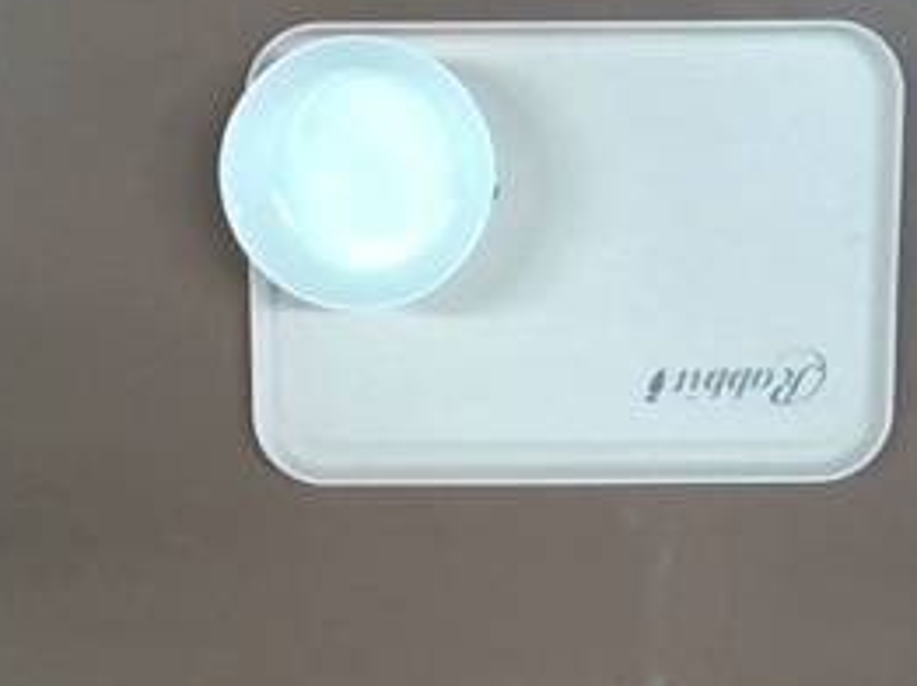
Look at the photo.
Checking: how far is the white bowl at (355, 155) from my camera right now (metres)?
Around 0.624 m

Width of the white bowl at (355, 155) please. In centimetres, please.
Around 12.1 cm

